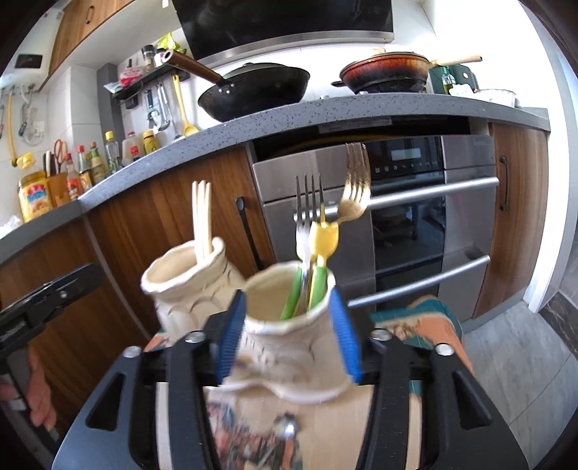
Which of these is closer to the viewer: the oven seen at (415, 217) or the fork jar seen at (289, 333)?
The fork jar.
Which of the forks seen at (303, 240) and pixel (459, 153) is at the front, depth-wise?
The forks seen at (303, 240).
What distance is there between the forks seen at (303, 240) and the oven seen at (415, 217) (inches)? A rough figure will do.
14 in.
